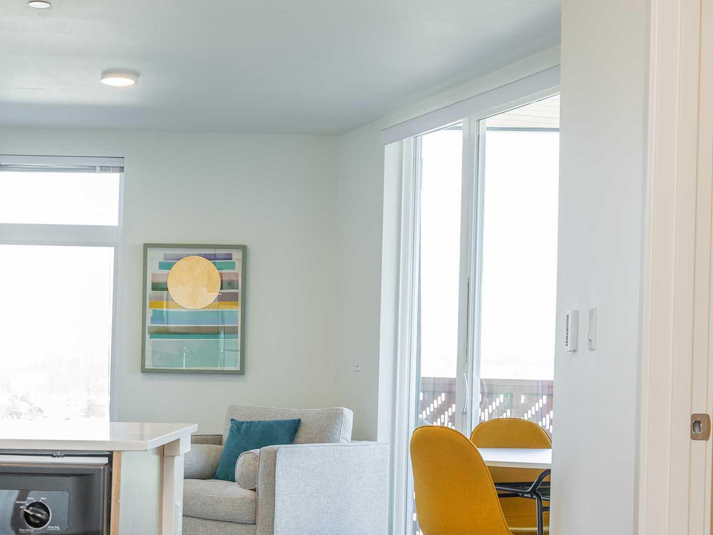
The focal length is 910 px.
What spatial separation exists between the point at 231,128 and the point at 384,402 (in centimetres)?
203

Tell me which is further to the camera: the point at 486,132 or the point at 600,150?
the point at 486,132

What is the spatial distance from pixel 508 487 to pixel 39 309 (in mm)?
3699

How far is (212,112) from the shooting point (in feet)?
17.8

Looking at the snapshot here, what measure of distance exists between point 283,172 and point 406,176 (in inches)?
40.8

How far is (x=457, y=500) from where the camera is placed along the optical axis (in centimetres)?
305

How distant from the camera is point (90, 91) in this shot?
503 centimetres

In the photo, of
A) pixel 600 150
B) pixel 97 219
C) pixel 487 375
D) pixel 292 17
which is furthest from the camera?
pixel 97 219

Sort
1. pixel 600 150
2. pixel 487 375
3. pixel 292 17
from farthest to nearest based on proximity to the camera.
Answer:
pixel 487 375
pixel 292 17
pixel 600 150

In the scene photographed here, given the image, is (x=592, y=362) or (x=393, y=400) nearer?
(x=592, y=362)

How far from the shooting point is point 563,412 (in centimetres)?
255

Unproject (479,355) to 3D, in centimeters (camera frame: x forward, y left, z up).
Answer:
(461, -62, -45)

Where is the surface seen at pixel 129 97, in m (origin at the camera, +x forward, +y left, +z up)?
(5.15, 1.28, 0.96)

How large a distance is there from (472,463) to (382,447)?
2073mm

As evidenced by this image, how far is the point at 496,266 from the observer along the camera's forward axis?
15.0 feet

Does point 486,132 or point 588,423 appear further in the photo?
point 486,132

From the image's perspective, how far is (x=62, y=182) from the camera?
603cm

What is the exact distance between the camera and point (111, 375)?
5.86 meters

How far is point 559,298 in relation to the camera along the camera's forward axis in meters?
2.65

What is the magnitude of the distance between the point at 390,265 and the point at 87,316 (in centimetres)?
209

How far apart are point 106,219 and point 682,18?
4.78 m

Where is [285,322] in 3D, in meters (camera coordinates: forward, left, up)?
(5.92, 0.47, -0.36)

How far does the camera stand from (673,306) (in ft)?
5.98
